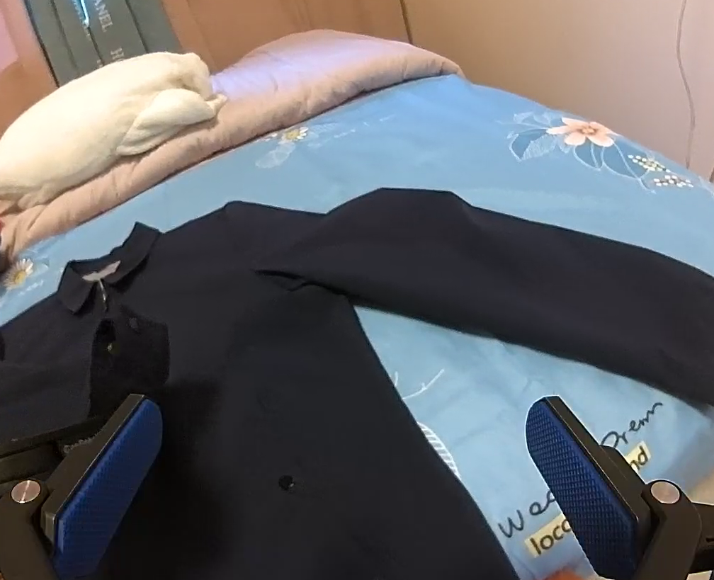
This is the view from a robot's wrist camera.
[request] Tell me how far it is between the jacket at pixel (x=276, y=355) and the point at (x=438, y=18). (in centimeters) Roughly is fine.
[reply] Roughly 140 cm
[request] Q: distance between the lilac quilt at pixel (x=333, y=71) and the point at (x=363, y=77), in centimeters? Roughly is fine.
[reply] Roughly 6 cm
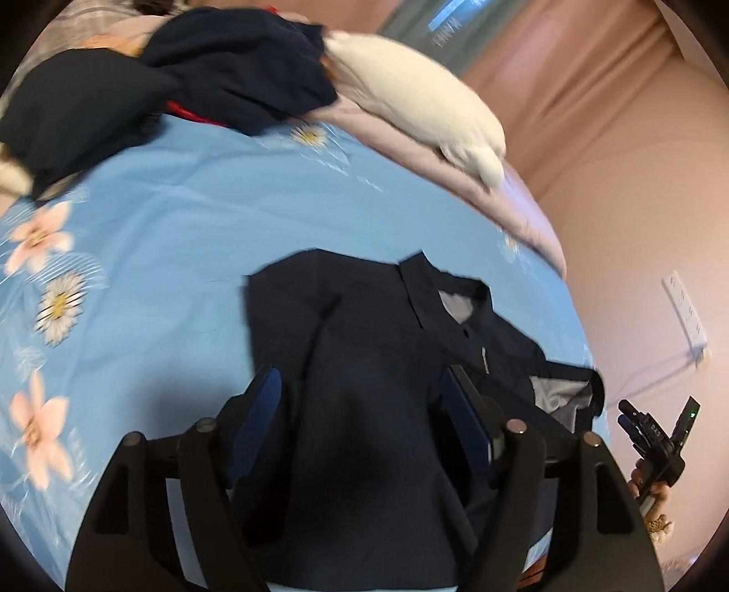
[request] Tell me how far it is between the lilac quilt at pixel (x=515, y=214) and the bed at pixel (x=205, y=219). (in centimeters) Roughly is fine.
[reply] Roughly 80 cm
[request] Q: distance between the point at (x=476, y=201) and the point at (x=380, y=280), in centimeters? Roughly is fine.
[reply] Roughly 50 cm
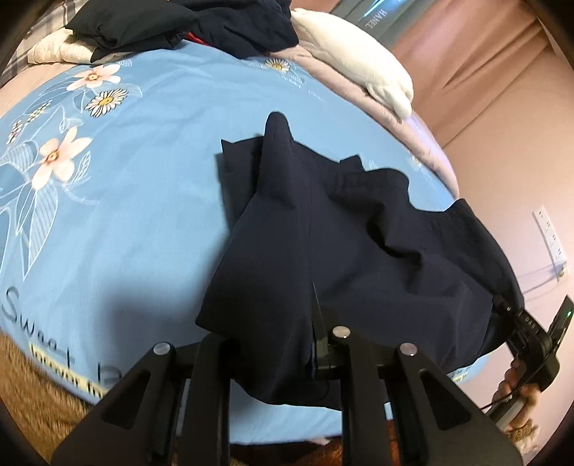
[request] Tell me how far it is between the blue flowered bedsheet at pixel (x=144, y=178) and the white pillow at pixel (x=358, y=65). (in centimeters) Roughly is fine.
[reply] Roughly 71 cm
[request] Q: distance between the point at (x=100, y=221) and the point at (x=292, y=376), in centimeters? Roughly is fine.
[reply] Roughly 17 cm
